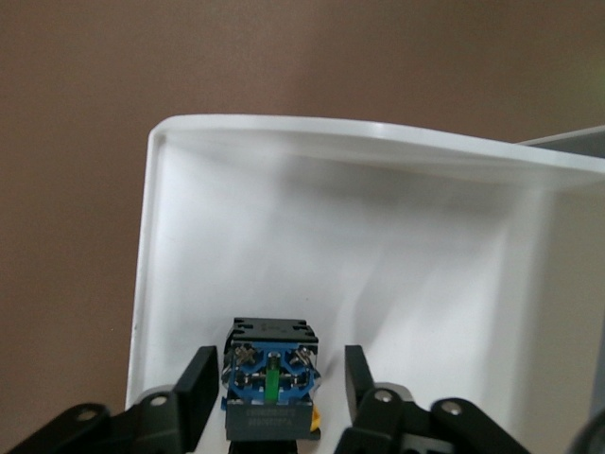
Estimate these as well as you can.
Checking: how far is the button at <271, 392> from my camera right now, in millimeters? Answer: 136 mm or so.
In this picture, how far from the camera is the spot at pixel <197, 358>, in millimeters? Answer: 143 mm or so.
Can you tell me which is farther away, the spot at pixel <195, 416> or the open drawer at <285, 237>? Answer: The open drawer at <285, 237>, it's more distant.
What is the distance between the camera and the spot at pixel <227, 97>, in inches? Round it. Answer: Maybe 14 in.
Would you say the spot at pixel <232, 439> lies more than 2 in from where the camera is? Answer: Yes.
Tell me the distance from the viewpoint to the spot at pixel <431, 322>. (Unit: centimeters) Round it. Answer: It's roughly 18 cm from the lens.
